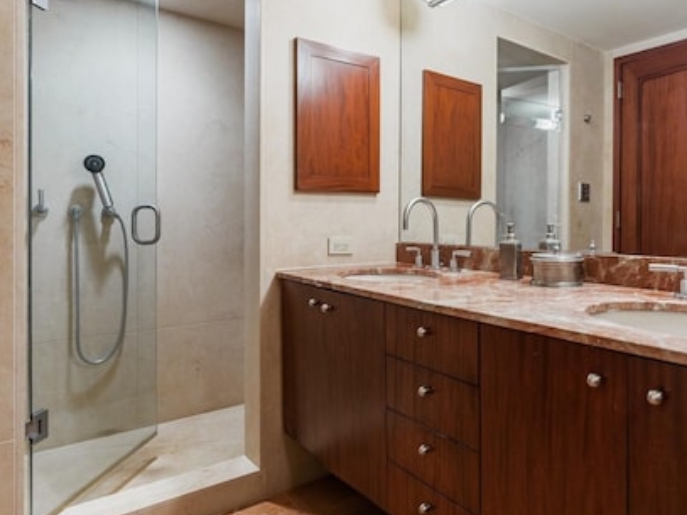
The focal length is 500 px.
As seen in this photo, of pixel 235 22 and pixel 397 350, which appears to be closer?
pixel 397 350

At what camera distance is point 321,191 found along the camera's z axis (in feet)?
6.75

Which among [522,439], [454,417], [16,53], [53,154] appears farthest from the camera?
[53,154]

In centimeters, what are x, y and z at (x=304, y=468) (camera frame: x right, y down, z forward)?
(-14, 83, 210)

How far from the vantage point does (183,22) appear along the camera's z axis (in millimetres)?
2647

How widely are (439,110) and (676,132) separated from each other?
3.46 feet

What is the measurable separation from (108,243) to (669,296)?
2174 millimetres

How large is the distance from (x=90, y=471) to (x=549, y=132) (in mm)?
2116

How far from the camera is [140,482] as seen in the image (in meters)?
2.11

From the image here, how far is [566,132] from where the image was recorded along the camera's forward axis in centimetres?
162

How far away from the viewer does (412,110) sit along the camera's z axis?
222cm

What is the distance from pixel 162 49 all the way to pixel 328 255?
1446mm

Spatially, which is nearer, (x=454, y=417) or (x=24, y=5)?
(x=454, y=417)

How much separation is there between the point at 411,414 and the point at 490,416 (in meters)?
0.29

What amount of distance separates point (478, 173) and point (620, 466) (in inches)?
55.6

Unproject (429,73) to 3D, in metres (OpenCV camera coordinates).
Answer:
(0.39, -0.83, 2.16)

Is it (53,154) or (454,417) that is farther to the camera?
(53,154)

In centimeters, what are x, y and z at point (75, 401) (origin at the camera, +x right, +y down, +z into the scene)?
(-100, 54, 214)

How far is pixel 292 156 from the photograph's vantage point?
198 centimetres

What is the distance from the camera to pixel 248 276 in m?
2.02

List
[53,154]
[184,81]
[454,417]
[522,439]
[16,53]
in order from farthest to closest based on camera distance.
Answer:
[184,81] > [53,154] > [16,53] > [454,417] > [522,439]

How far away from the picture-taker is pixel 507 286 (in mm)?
1578

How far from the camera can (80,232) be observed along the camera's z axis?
2206 mm
